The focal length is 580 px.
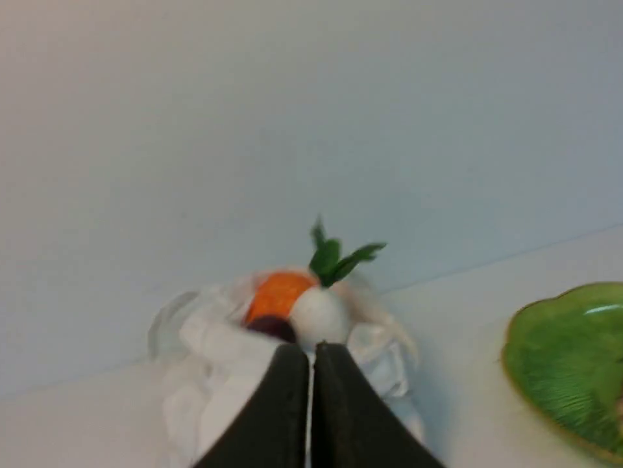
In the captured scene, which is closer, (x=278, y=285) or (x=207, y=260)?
(x=278, y=285)

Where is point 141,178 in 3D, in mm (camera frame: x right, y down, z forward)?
(-163, -53, 560)

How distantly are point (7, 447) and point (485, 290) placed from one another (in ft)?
1.733

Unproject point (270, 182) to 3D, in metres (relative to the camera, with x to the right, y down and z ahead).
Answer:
(-0.043, -0.053, 0.607)

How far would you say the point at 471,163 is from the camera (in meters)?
0.677

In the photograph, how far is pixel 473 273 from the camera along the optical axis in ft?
2.386

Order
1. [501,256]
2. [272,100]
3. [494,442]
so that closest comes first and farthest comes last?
[494,442]
[272,100]
[501,256]

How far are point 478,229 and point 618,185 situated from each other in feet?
0.659

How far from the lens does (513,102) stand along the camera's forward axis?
2.171ft

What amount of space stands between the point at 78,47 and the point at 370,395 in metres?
0.485

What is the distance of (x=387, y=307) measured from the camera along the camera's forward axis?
0.678 meters

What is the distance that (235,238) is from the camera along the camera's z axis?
2.038ft

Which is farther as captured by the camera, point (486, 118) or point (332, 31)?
point (486, 118)

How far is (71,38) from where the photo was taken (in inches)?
19.24

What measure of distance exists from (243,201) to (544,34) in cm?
36.8

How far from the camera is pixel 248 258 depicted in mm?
637

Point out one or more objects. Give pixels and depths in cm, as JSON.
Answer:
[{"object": "bag", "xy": [205, 364], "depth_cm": 43.0}]

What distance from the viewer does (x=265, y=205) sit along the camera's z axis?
61.6 cm
